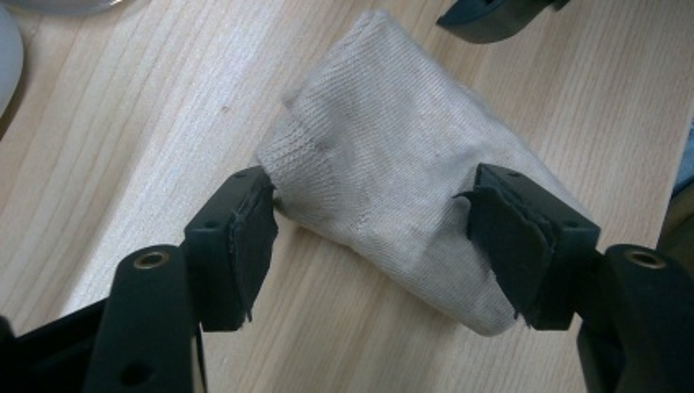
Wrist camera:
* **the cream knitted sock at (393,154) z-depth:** 86 mm
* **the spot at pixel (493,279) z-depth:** 85 mm
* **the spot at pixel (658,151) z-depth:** 130 mm
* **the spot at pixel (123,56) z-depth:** 127 mm
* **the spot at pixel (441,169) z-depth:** 87 mm
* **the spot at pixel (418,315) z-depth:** 118 mm
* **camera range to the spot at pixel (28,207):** 117 mm
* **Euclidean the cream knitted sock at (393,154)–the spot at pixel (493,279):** 38 mm
